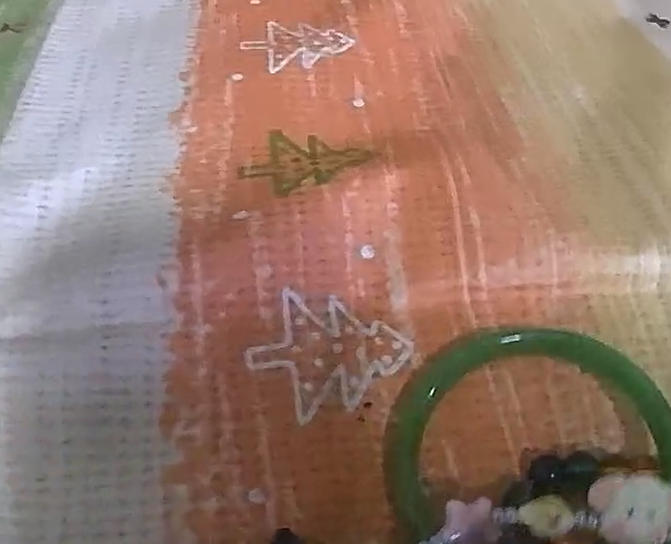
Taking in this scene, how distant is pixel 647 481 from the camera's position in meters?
0.112

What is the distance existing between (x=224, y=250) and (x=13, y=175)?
0.274 ft

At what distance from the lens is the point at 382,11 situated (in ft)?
0.792

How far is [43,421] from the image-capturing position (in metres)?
0.129

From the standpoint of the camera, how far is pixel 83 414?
132 millimetres

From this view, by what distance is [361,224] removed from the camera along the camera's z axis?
17.0cm

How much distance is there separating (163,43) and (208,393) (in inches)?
5.95

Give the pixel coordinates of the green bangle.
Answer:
(537,460)

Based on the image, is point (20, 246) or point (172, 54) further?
point (172, 54)

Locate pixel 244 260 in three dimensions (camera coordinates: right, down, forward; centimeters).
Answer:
(-2.4, -0.3, 16.0)

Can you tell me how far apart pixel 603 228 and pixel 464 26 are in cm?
11.8

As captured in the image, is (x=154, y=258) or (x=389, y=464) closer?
(x=389, y=464)

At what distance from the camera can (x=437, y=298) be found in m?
0.157

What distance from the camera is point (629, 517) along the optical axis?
109mm

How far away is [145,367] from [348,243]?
0.210ft

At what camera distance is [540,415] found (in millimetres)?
140

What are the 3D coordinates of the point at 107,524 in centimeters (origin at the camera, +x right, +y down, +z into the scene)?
(-5.2, 5.3, 11.7)

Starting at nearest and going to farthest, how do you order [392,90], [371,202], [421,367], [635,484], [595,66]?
1. [635,484]
2. [421,367]
3. [371,202]
4. [392,90]
5. [595,66]
